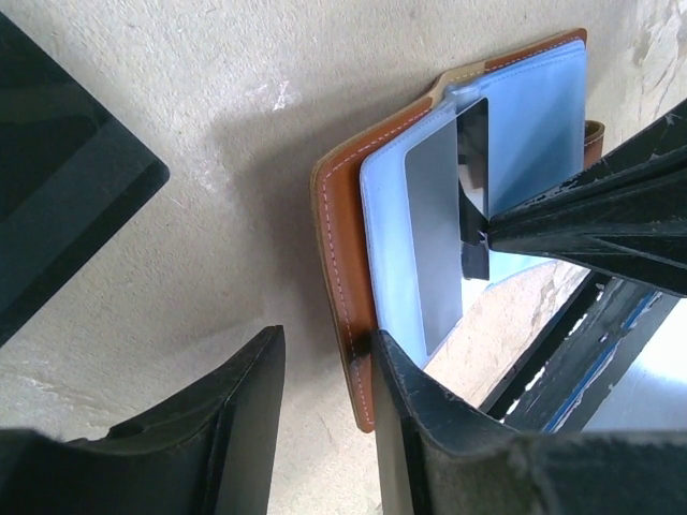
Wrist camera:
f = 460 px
**What distance is the spot at pixel [74, 180] from the camera at?
Options: 0.06 metres | 0.10 metres**
0.10 metres

**How far into the scene is the spot at pixel [166, 293], counting from the camera?
Options: 0.10 metres | 0.14 metres**
0.14 metres

**Check whether the distance from the camera to the spot at pixel [540, 409] exceeds 0.1 metres.
Options: Yes | No**
Yes

**Taking depth into account, what's the distance between the spot at pixel [25, 103] and the spot at pixel [162, 353]?
Options: 0.08 metres | 0.13 metres**
0.08 metres

**Does the spot at pixel [652, 451] lie farther from the camera than the spot at pixel [162, 353]?
Options: Yes | No**
No

**Estimate the distance from the camera to the spot at pixel [76, 233].
Options: 0.06 metres | 0.11 metres**
0.11 metres

**does the spot at pixel [25, 103] exceed 0.07 metres in distance from the camera
Options: Yes | No**
Yes

**Next, the distance between the spot at pixel [166, 293] and the spot at pixel [74, 180]. Report lengths in meters. Roughly is fine.**
0.05 metres.

